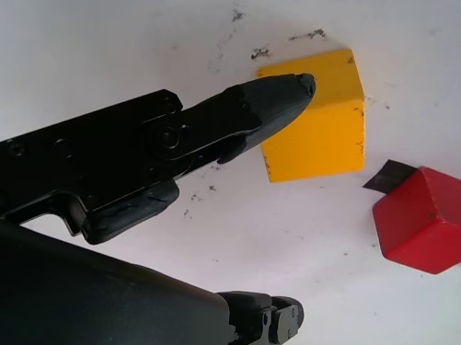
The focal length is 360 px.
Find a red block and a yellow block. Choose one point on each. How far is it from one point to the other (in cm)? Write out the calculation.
Red block: at (432, 218), depth ≈ 21.2 cm
Yellow block: at (323, 143), depth ≈ 17.4 cm
Offset across the image ≈ 8.6 cm
Depth offset = 21.2 - 17.4 = 3.8 cm
Straight-line distance = sqrt(offset across the image^2 + depth offset^2) = sqrt(8.6^2 + 3.8^2) = 9.4 cm
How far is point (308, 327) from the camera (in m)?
0.444
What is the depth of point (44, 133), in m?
0.079
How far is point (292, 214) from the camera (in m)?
0.292
